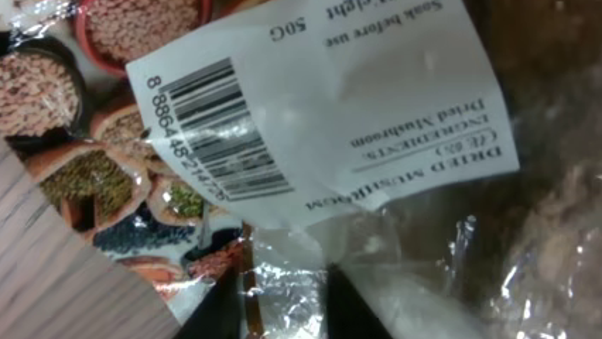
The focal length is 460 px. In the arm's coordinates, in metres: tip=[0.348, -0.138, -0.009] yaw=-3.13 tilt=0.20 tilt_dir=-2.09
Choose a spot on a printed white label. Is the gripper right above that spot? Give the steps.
Printed white label: at (321, 105)
Going straight down, the gripper lands at: (282, 287)
Gap right in the picture ≈ 0.006 m
Gap up in the picture ≈ 0.040 m
Picture right, in the arm's axes = (cos(yaw), sin(yaw)) = (cos(-3.13), sin(-3.13)) = (-1.000, -0.012)
Picture up, in the arm's axes = (-sin(yaw), cos(yaw)) = (0.012, -1.000)
Move = gap right × picture right + gap up × picture up = 0.006 × (-1.000, -0.012) + 0.040 × (0.012, -1.000) = (-0.006, -0.040) m
Target = tip + move = (0.348, -0.138) + (-0.006, -0.040) = (0.342, -0.178) m
Distance to move = √((-0.006)² + (-0.040)²) = 0.040 m
Lined up (within 0.02 m)? 0.040 ≥ 0.02, so no
